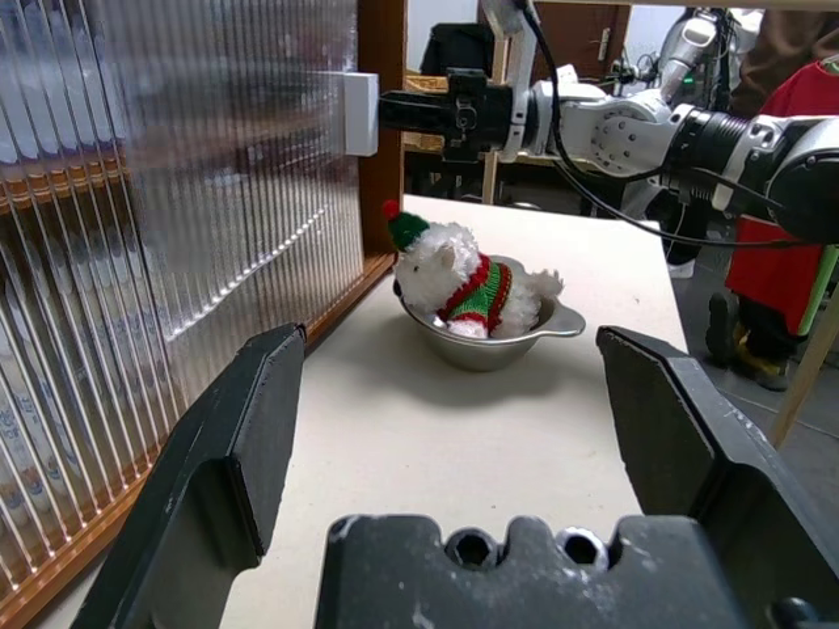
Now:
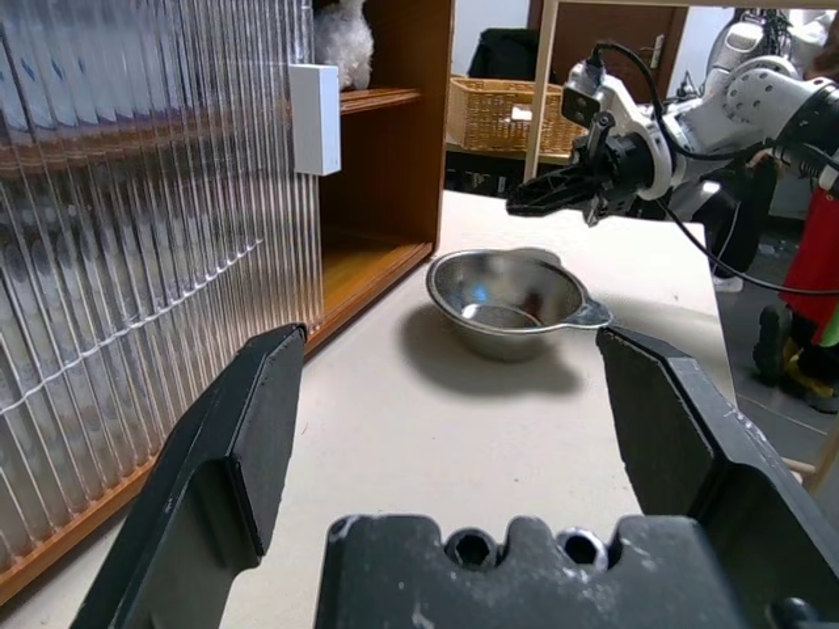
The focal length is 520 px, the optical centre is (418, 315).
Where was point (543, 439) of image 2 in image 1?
[524, 450]
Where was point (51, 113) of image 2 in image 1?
out of view
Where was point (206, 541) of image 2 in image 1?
on the gripper
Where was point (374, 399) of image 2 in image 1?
[353, 418]
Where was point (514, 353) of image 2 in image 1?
[489, 362]
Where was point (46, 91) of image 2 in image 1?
out of view
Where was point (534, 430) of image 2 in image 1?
[514, 441]
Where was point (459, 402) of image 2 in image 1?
[439, 417]
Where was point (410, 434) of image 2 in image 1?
[393, 453]
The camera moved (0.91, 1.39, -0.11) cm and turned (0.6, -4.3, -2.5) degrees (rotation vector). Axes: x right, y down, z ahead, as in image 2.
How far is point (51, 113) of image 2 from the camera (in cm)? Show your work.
Same point in image 1: out of view, so can't triangulate
Estimated depth ≈ 18.1 cm
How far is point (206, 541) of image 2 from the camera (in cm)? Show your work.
Same point in image 1: it moves with the camera, so can't triangulate
Estimated depth ≈ 6.9 cm
